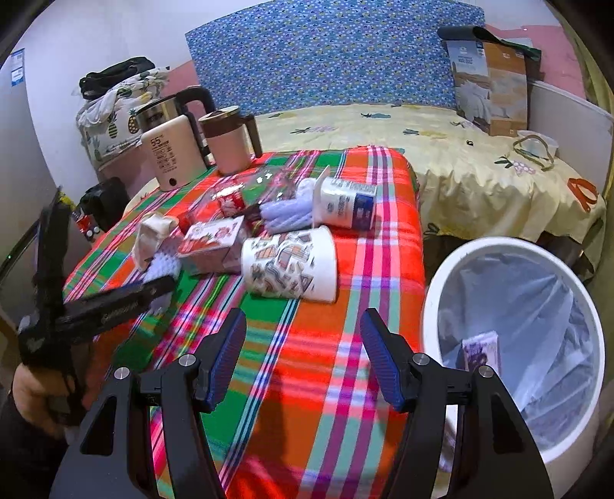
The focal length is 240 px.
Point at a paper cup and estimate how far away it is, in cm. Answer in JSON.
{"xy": [291, 264], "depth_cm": 19.2}
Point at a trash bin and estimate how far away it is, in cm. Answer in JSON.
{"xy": [497, 300], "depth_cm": 21.2}
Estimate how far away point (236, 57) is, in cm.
105.9
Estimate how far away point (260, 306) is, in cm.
20.0
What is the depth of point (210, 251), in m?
0.219
